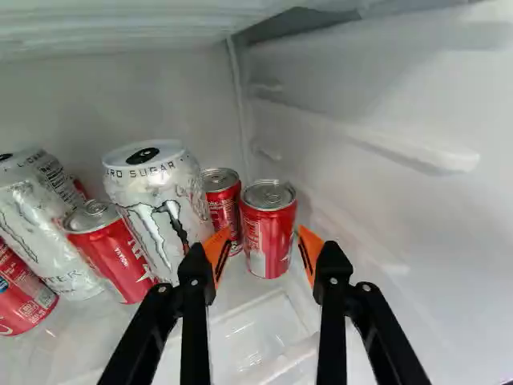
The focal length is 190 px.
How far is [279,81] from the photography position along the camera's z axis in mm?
214

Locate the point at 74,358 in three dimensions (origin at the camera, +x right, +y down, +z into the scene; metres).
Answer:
(-0.264, 0.218, 0.250)

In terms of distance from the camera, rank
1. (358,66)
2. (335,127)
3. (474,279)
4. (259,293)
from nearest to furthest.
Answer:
1. (474,279)
2. (358,66)
3. (335,127)
4. (259,293)

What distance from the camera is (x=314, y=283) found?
138 mm

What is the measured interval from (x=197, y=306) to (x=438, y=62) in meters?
0.180

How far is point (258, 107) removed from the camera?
275mm

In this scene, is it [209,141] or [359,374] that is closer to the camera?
[359,374]

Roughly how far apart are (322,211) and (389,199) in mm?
79

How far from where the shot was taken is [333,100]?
0.157m

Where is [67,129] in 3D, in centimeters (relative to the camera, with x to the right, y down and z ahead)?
(-24.9, -9.1, 23.3)

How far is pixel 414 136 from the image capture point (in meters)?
0.112

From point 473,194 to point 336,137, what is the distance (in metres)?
0.097

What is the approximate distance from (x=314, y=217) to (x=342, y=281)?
0.360ft

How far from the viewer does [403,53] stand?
10.4cm

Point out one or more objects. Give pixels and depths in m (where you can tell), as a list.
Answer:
- fridge (384, 119): 0.124 m
- silver can (37, 217)
- red can (21, 301)

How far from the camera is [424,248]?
0.409 feet

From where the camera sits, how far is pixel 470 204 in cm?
9.7

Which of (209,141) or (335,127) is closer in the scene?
(335,127)
